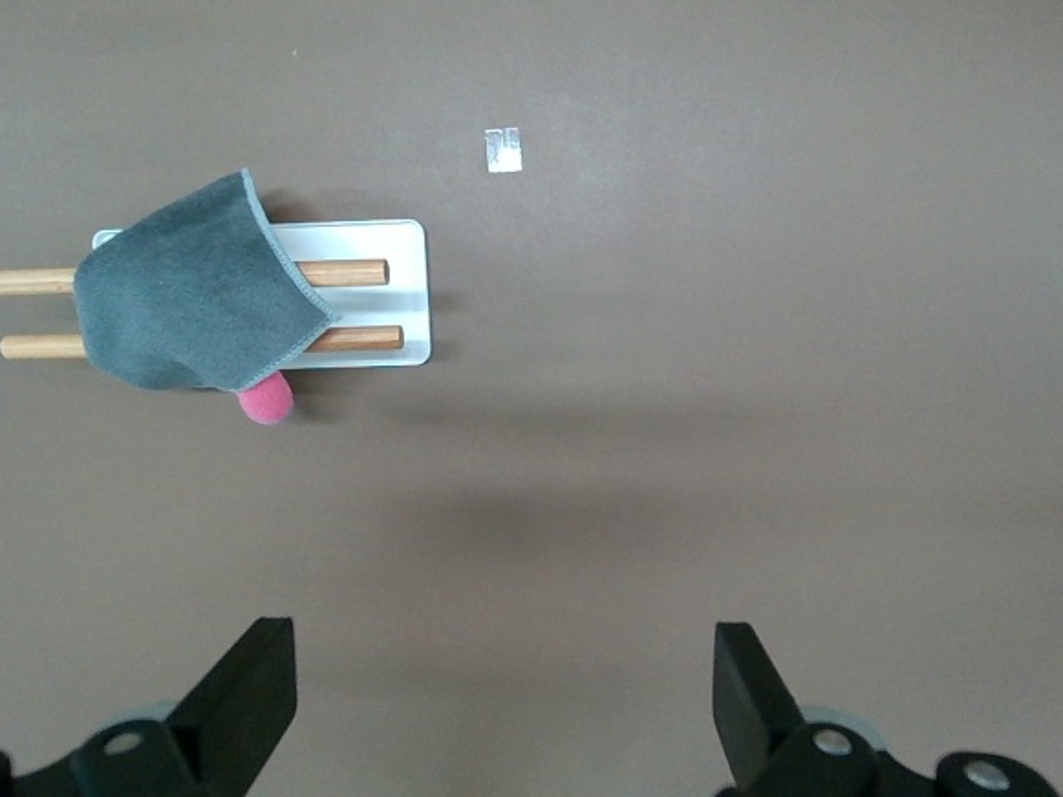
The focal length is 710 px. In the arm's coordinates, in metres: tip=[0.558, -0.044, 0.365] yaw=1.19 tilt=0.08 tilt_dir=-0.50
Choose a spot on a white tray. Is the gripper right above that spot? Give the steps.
White tray: pixel (397, 302)
Going straight down, the gripper lands at: (544, 363)
Error right in the image ≈ -0.107 m
Error up in the image ≈ 0.048 m
Image right, in the arm's axes = (cos(yaw), sin(yaw)) = (cos(1.19), sin(1.19)) = (0.372, 0.928)
Image up, in the arm's axes = (-sin(yaw), cos(yaw)) = (-0.928, 0.372)
Move = error right × image right + error up × image up = -0.107 × (0.372, 0.928) + 0.048 × (-0.928, 0.372) = (-0.084, -0.081) m
Target = tip + move = (0.558, -0.044) + (-0.084, -0.081) = (0.474, -0.125) m
Distance to move = √((-0.084)² + (-0.081)²) = 0.117 m
Lined up (within 0.02 m)? 0.117 ≥ 0.02, so no
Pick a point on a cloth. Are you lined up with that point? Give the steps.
Cloth: pixel (191, 302)
Going straight down, the gripper lands at: (544, 363)
Error right in the image ≈ -0.191 m
Error up in the image ≈ 0.060 m
Image right, in the arm's axes = (cos(yaw), sin(yaw)) = (cos(1.19), sin(1.19)) = (0.372, 0.928)
Image up, in the arm's axes = (-sin(yaw), cos(yaw)) = (-0.928, 0.372)
Move = error right × image right + error up × image up = -0.191 × (0.372, 0.928) + 0.060 × (-0.928, 0.372) = (-0.127, -0.155) m
Target = tip + move = (0.558, -0.044) + (-0.127, -0.155) = (0.431, -0.199) m
Distance to move = √((-0.127)² + (-0.155)²) = 0.200 m
Lined up (within 0.02 m)? 0.200 ≥ 0.02, so no
